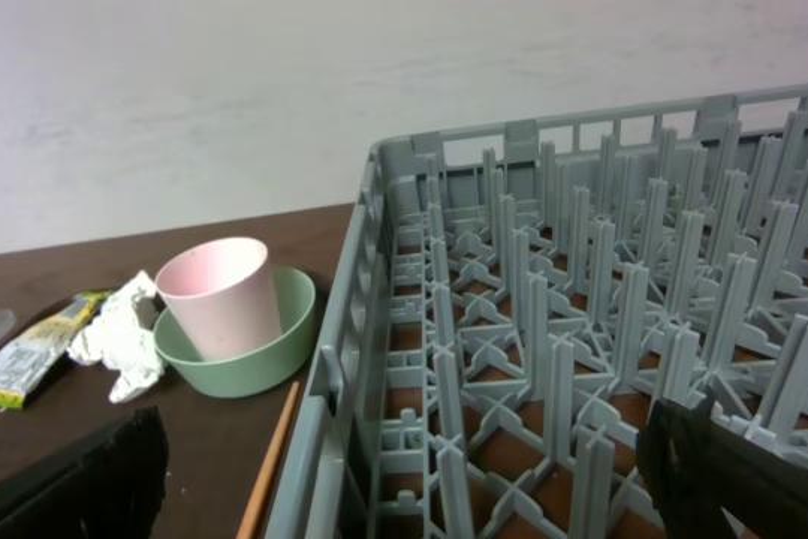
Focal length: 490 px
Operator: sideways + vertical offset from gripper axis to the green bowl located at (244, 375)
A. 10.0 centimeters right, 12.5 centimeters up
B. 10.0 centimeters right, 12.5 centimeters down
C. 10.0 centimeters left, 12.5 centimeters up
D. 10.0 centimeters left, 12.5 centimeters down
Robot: D
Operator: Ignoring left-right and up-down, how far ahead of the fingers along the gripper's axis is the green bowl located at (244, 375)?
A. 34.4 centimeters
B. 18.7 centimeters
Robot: B
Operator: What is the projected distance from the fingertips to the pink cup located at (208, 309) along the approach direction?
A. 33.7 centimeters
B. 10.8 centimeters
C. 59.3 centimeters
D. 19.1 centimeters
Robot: D
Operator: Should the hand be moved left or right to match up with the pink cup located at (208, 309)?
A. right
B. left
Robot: B
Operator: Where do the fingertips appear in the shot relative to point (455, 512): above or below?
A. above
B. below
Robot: A
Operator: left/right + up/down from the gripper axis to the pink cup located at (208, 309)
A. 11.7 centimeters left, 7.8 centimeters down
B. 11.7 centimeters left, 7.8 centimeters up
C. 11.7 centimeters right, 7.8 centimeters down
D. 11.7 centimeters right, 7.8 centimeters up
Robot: A
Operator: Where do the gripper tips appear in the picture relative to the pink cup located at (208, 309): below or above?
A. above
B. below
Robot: B
